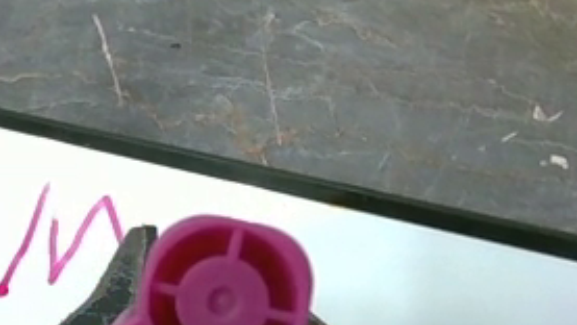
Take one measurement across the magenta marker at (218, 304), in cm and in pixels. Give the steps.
Physical size ≈ 1.6 cm
Edge pixels: (136, 304), (309, 304)
Size in the image = 309 - 136 = 173 px
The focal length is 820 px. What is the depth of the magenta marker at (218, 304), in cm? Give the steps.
Depth = focal length * physical size / size in the image = 820 * 1.6 / 173 = 7.6 cm
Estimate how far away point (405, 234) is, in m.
0.195
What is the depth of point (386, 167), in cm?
36.4
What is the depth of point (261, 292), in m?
0.077
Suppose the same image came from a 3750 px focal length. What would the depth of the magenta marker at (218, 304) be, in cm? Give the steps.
Depth = focal length * physical size / size in the image = 3750 * 1.6 / 173 = 34.7 cm
